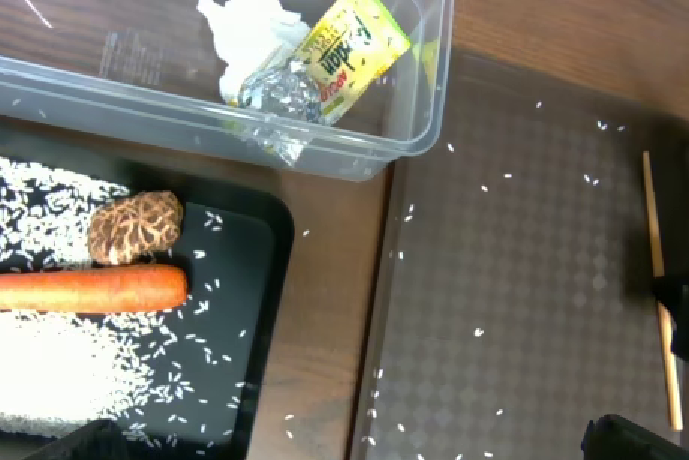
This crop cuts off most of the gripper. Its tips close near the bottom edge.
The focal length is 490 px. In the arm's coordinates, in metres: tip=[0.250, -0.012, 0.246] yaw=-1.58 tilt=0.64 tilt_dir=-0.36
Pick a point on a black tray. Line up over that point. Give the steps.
Black tray: pixel (250, 390)
Going straight down, the gripper lands at: (266, 367)
Offset right in the picture ≈ -0.010 m
Offset up in the picture ≈ -0.015 m
Picture right, in the arm's axes = (cos(yaw), sin(yaw)) = (cos(-1.58), sin(-1.58)) = (-0.009, -1.000)
Picture up, in the arm's axes = (-sin(yaw), cos(yaw)) = (1.000, -0.009)
Move = offset right × picture right + offset up × picture up = -0.010 × (-0.009, -1.000) + (-0.015) × (1.000, -0.009) = (-0.015, 0.010) m
Goal = tip + move = (0.250, -0.012) + (-0.015, 0.010) = (0.235, -0.002) m
Distance to move = √((-0.015)² + 0.010²) = 0.018 m
Already lined up (within 0.02 m)? 0.018 < 0.02, so yes
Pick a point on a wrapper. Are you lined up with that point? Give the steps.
Wrapper: pixel (267, 92)
Going straight down, the gripper lands at: (266, 367)
Offset right in the picture ≈ -0.009 m
Offset up in the picture ≈ 0.173 m
Picture right, in the arm's axes = (cos(yaw), sin(yaw)) = (cos(-1.58), sin(-1.58)) = (-0.009, -1.000)
Picture up, in the arm's axes = (-sin(yaw), cos(yaw)) = (1.000, -0.009)
Move = offset right × picture right + offset up × picture up = -0.009 × (-0.009, -1.000) + 0.173 × (1.000, -0.009) = (0.173, 0.007) m
Goal = tip + move = (0.250, -0.012) + (0.173, 0.007) = (0.423, -0.005) m
Distance to move = √(0.173² + 0.007²) = 0.173 m
Lined up (within 0.02 m)? 0.173 ≥ 0.02, so no
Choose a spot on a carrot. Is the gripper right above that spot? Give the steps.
Carrot: pixel (62, 288)
Going straight down, the gripper lands at: (266, 367)
Offset right in the picture ≈ -0.125 m
Offset up in the picture ≈ 0.048 m
Picture right, in the arm's axes = (cos(yaw), sin(yaw)) = (cos(-1.58), sin(-1.58)) = (-0.009, -1.000)
Picture up, in the arm's axes = (-sin(yaw), cos(yaw)) = (1.000, -0.009)
Move = offset right × picture right + offset up × picture up = -0.125 × (-0.009, -1.000) + 0.048 × (1.000, -0.009) = (0.049, 0.125) m
Goal = tip + move = (0.250, -0.012) + (0.049, 0.125) = (0.299, 0.113) m
Distance to move = √(0.049² + 0.125²) = 0.134 m
Lined up (within 0.02 m)? 0.134 ≥ 0.02, so no
